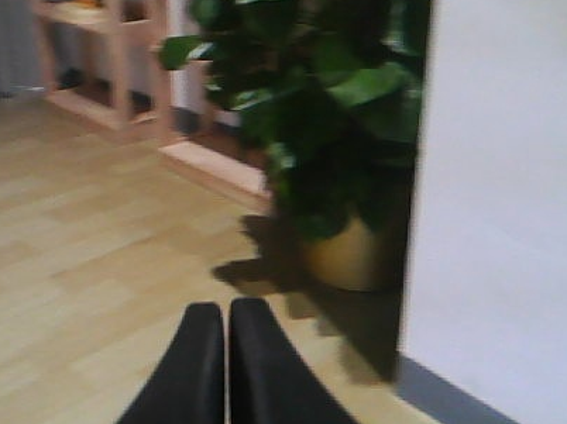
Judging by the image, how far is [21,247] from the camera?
2076mm

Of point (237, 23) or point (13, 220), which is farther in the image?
point (13, 220)

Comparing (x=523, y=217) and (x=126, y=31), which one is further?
(x=126, y=31)

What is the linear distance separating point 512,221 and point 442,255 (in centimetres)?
12.9

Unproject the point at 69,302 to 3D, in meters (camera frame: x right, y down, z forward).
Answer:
(-0.565, 0.240, 1.830)

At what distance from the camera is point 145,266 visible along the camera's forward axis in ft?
6.611

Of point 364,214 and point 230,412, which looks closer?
point 230,412

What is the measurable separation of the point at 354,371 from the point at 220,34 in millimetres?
843

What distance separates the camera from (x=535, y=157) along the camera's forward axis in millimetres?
996

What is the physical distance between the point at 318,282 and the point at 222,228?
1.392 ft

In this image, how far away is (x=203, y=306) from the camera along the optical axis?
0.112 meters

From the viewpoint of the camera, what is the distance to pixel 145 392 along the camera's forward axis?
0.086 m

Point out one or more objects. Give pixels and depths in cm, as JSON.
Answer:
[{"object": "potted plant", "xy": [336, 76], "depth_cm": 140.6}]

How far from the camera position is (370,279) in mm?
1880

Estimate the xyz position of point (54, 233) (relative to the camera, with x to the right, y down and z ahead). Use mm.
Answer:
(-726, 69, 2174)

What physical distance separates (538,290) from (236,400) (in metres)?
1.016

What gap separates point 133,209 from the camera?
2.355 m

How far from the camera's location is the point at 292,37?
1520mm
